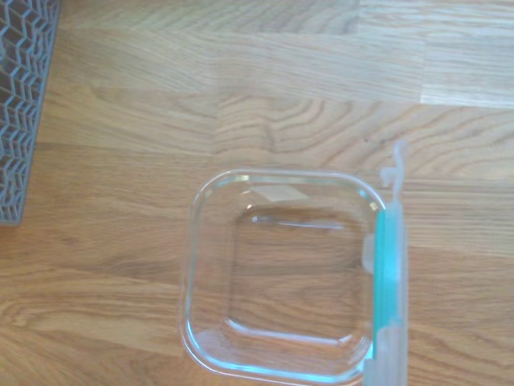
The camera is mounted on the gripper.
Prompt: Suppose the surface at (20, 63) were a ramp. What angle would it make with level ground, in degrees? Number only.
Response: 82

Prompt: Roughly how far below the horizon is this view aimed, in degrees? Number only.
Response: 74

